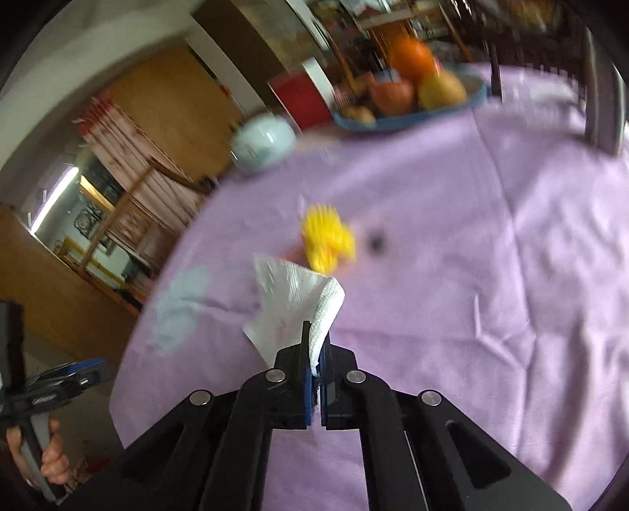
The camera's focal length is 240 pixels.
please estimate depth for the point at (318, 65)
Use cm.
Relative to the camera, the point at (318, 65) sits at a depth of 38.0 cm.

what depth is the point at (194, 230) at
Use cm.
The point at (194, 230) lies at roughly 46.0 cm from the camera.

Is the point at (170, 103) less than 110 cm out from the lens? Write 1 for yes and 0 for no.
0

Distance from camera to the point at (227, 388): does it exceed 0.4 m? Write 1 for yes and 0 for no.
0

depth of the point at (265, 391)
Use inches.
Measured from the camera, the point at (265, 391) is 2.8 in away.

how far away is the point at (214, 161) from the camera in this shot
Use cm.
The point at (214, 161) appears at a camera distance of 189.8 cm.

